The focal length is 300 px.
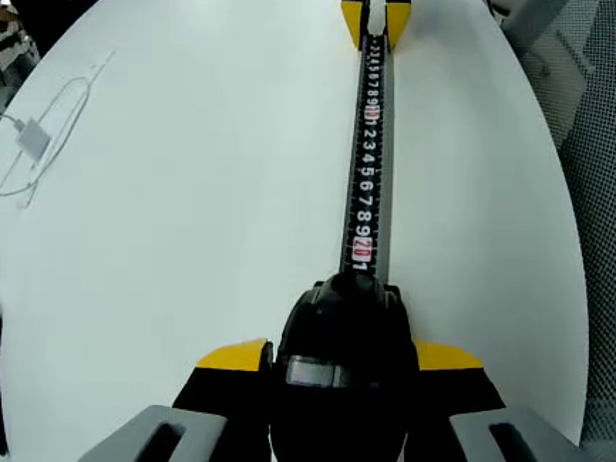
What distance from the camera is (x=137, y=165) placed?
0.814ft

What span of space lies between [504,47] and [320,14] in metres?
0.216

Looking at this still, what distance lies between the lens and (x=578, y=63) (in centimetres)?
16.0

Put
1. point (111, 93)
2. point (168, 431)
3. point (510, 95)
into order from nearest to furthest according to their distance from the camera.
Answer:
1. point (168, 431)
2. point (510, 95)
3. point (111, 93)

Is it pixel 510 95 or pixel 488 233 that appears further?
pixel 510 95

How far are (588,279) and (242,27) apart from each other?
449mm

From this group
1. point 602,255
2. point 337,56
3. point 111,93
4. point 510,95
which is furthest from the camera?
point 111,93

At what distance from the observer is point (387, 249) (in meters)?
0.179

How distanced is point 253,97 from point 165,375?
0.236 meters

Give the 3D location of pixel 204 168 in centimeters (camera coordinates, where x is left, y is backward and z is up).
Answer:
(8.4, -22.8, 4.8)

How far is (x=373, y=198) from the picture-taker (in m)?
0.188

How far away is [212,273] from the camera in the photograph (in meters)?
0.194

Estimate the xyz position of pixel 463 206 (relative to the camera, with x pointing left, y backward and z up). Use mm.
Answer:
(-101, -179, 15)

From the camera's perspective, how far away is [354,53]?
0.251m

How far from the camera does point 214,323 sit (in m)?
0.182

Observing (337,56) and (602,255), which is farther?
(337,56)

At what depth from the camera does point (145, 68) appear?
1.052 feet

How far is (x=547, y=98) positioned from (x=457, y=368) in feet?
0.947

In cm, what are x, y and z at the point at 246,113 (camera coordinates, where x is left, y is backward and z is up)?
(5.5, -24.3, 10.0)

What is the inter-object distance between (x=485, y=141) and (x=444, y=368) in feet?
0.594

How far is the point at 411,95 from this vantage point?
21.9 centimetres

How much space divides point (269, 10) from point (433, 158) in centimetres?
30.2

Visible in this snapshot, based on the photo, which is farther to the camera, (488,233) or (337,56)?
(337,56)
